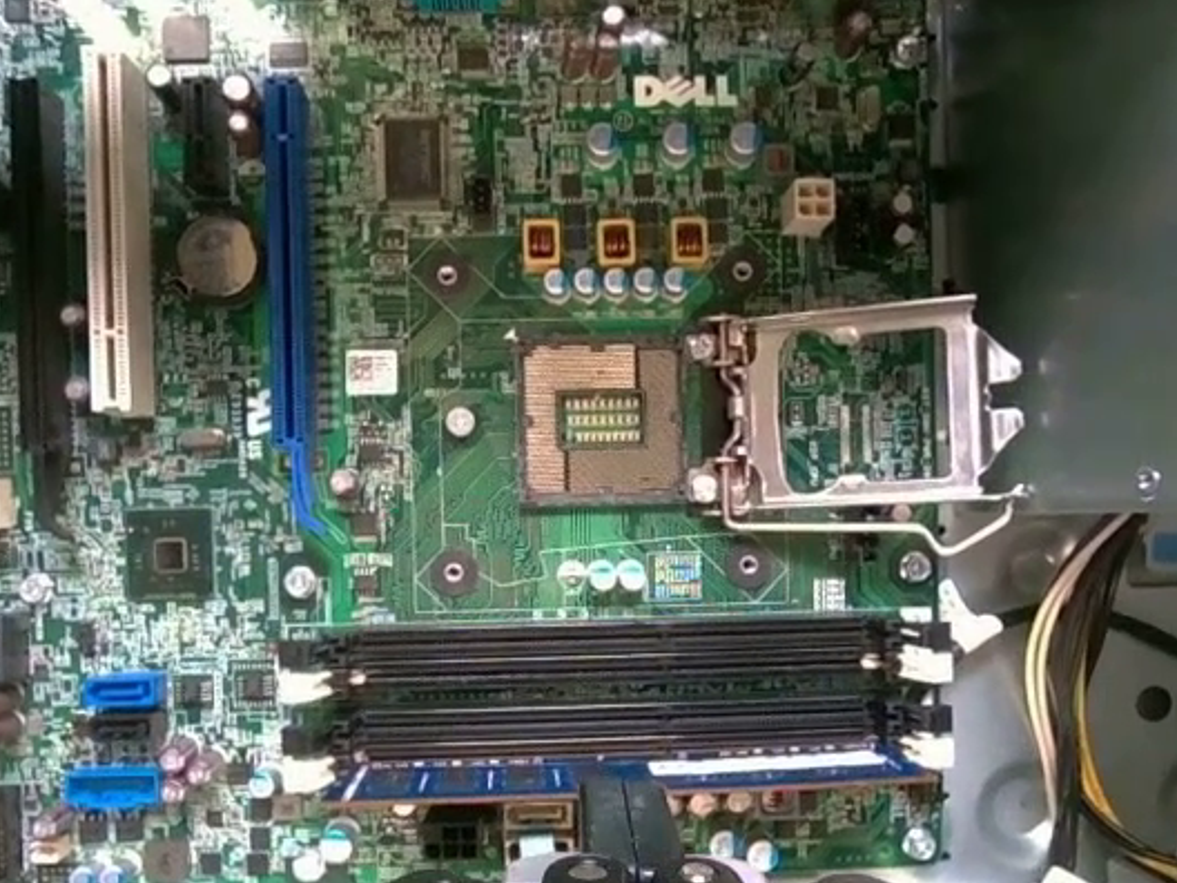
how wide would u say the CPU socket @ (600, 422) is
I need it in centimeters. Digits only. 4.0
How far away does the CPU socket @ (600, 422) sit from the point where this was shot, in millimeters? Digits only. 222
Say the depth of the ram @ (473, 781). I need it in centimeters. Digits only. 20.2
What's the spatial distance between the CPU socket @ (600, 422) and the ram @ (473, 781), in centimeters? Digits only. 9.2
